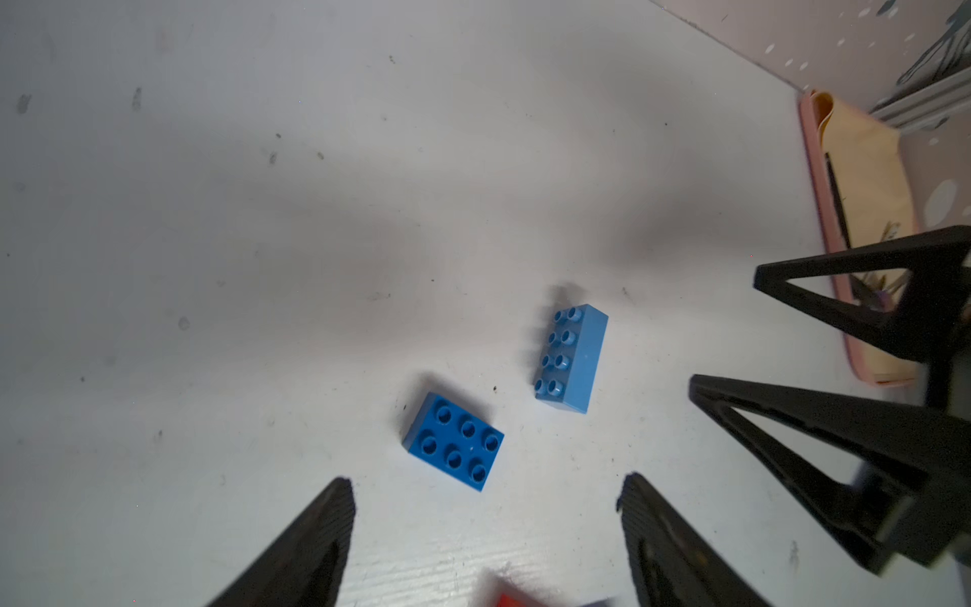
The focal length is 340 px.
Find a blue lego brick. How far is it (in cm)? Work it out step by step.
Pixel: (450, 439)
Edges: (414, 419), (493, 461)
Apparent span = √((493 - 414)² + (461 - 419)²) = 89 px
Actual span ≈ 5.0 cm
Distance from the camera = focal length · actual span / apparent span = 340 · 5.0 / 89 = 19.1 cm
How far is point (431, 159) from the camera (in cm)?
23.0
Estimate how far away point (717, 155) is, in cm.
36.7
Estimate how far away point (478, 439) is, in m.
0.19
